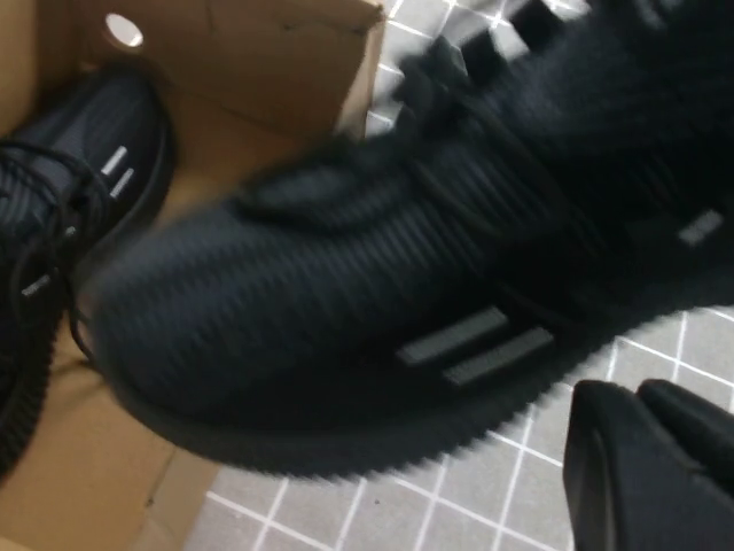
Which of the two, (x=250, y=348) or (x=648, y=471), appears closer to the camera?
(x=648, y=471)

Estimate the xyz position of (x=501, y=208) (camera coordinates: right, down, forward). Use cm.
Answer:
(3.1, -1.9, 15.6)

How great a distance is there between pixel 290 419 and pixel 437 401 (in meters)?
0.033

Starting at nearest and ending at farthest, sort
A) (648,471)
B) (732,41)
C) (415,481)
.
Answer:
1. (648,471)
2. (732,41)
3. (415,481)

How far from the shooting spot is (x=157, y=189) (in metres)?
0.418

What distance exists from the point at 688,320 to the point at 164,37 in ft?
1.257

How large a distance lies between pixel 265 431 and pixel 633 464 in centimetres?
9.1

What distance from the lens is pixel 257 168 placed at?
46.1cm

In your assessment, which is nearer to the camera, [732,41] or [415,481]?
[732,41]

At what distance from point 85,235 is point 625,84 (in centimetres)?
28.8

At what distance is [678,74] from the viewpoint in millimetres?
147

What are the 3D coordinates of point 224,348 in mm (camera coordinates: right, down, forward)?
(-30, 12, 151)

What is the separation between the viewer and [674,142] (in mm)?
151

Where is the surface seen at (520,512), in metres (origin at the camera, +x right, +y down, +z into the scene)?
(0.086, 0.121, 0.384)

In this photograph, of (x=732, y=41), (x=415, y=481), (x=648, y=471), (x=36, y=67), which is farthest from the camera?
(x=36, y=67)

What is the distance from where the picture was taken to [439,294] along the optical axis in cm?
15.5

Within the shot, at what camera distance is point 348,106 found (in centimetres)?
36.5

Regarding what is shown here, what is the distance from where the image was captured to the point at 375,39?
382 millimetres

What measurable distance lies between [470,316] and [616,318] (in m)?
0.035

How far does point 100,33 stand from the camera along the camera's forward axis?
46.2 centimetres

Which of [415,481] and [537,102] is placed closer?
[537,102]

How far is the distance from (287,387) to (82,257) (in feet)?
0.790

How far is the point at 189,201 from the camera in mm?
442
